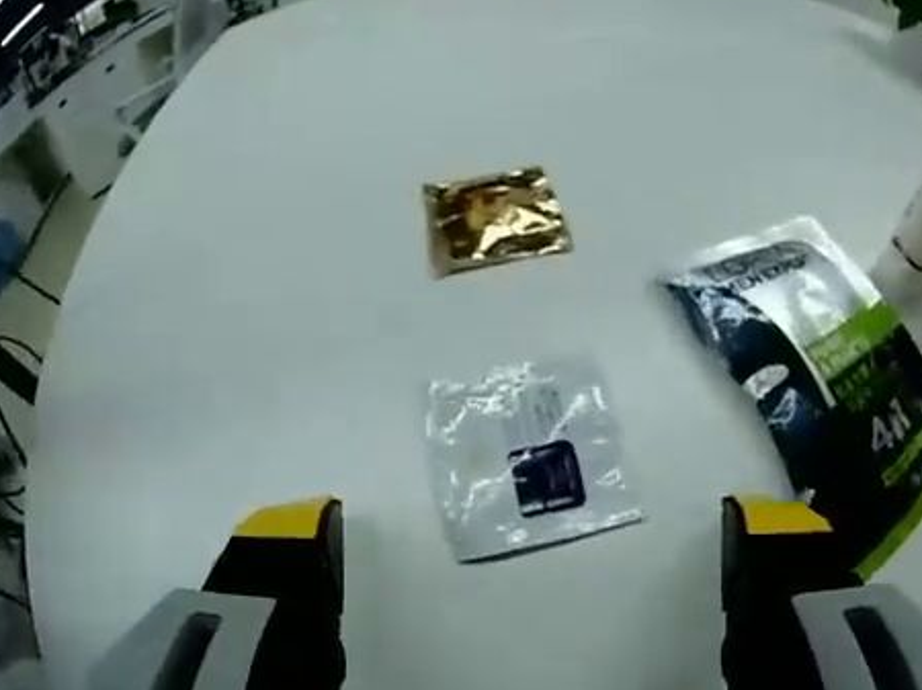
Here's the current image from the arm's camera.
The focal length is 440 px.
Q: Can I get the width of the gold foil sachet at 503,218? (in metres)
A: 0.062 m or so.
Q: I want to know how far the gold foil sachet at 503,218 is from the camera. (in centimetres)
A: Estimated at 20.1 cm.
